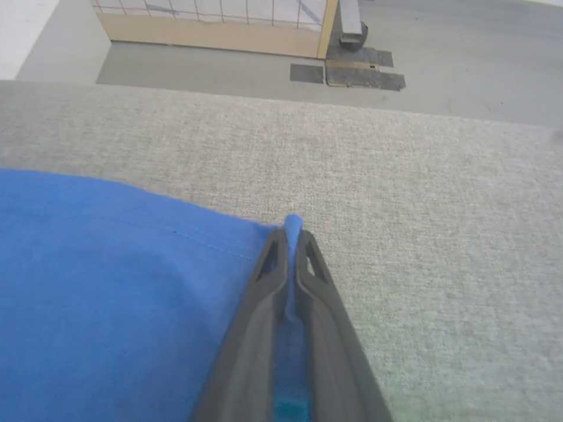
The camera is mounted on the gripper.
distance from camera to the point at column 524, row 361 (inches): 4.5
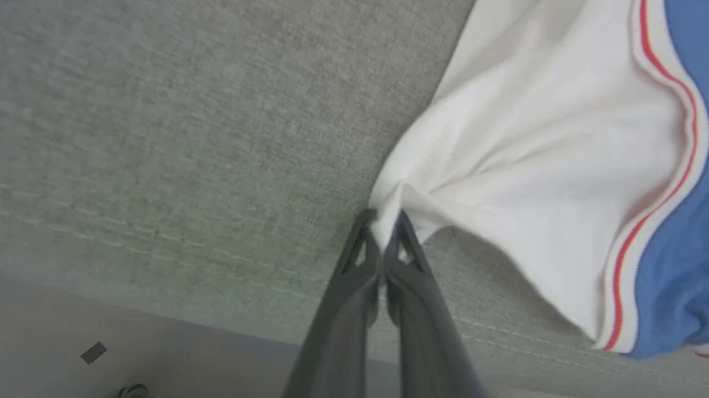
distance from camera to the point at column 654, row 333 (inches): 5.5
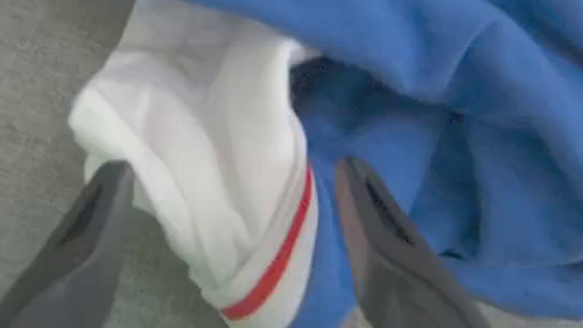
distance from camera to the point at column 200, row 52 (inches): 5.5
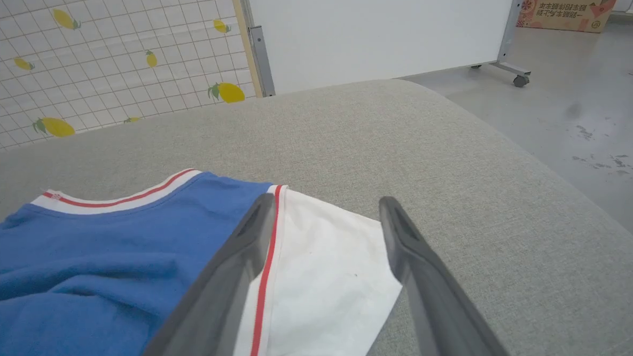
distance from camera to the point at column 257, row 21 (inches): 37.1
